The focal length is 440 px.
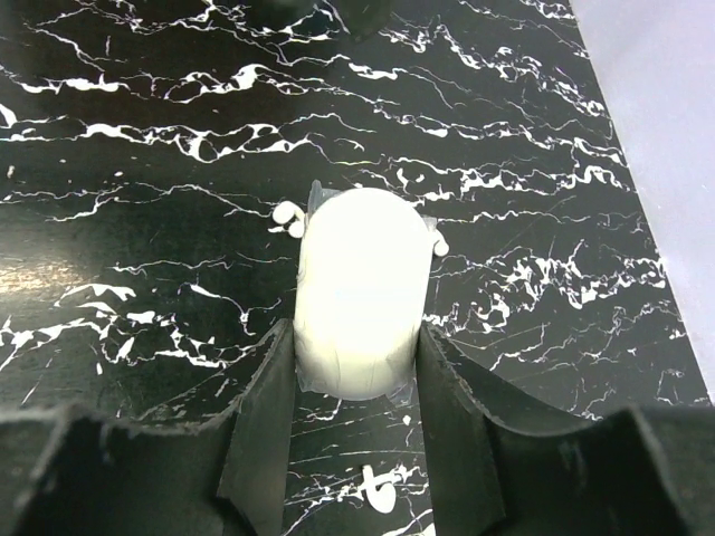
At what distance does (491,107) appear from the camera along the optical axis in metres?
0.484

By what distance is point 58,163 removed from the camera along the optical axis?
260 millimetres

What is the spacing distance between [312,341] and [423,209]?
281 millimetres

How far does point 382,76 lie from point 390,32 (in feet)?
0.200

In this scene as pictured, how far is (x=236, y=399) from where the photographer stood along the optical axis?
0.082m

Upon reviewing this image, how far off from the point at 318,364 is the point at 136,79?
0.270 metres

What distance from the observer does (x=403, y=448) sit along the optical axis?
0.315m

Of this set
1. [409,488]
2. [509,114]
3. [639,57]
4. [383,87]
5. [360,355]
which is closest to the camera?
[360,355]

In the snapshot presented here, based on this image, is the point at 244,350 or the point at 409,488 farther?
the point at 409,488

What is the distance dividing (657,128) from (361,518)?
0.596 meters

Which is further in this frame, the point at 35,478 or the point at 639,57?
the point at 639,57

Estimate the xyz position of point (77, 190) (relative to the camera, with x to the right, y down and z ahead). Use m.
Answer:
(-0.171, -0.050, 0.260)

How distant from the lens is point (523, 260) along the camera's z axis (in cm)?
43.7

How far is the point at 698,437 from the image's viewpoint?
0.032 meters

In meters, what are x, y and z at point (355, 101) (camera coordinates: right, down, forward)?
(-0.005, -0.153, 0.389)

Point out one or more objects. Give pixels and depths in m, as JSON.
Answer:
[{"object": "charging case", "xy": [360, 296], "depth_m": 0.124}]

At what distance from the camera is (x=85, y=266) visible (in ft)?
0.823

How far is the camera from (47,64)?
27.2 cm
